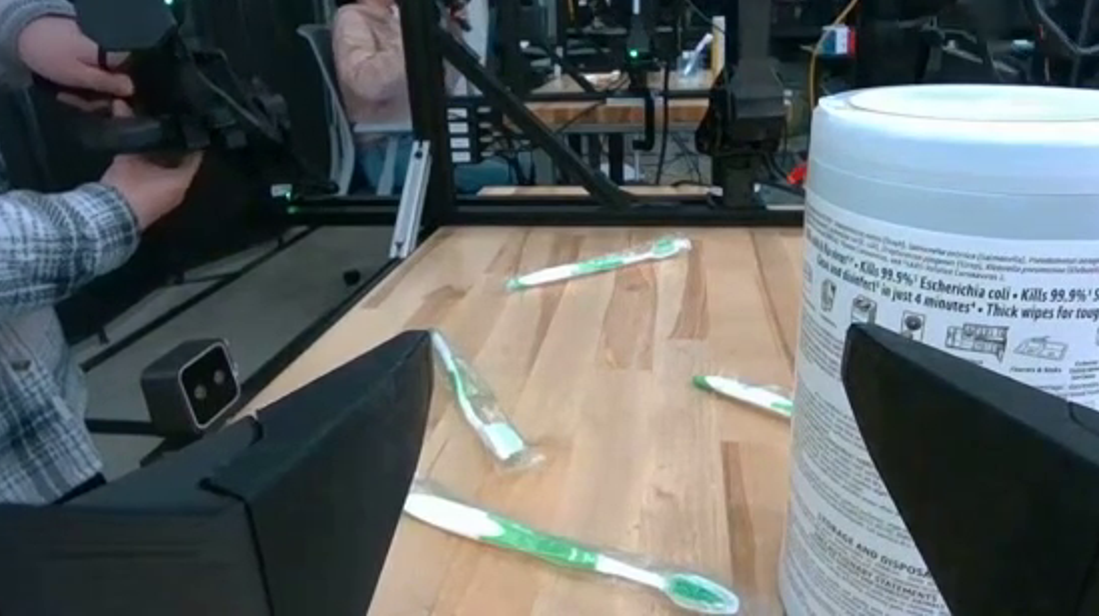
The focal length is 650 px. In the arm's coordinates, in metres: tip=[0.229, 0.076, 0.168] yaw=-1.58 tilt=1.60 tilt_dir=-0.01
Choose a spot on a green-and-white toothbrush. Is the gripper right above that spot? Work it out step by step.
Green-and-white toothbrush: at (689, 589)
Spot straight below the gripper: below the image
Offset right in the image ≈ 0.018 m
Offset up in the image ≈ 0.127 m
Image right, in the arm's axes = (cos(yaw), sin(yaw)) = (cos(-1.58), sin(-1.58)) = (-0.009, -1.000)
Image up, in the arm's axes = (-sin(yaw), cos(yaw)) = (1.000, -0.009)
Move = offset right × image right + offset up × image up = 0.018 × (-0.009, -1.000) + 0.127 × (1.000, -0.009) = (0.127, -0.019) m
Goal = tip + move = (0.229, 0.076) + (0.127, -0.019) = (0.356, 0.057) m
Distance to move = √(0.127² + (-0.019)²) = 0.128 m
Lined up (within 0.02 m)? 0.128 ≥ 0.02, so no
